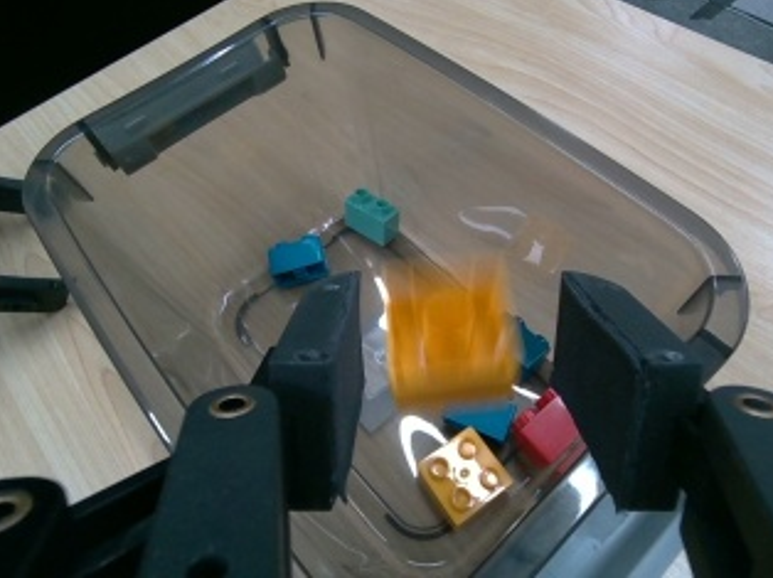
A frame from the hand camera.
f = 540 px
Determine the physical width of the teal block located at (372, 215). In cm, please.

3.4

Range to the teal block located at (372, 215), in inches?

12.5

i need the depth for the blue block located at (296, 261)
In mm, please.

308

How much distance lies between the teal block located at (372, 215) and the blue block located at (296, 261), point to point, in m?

0.052

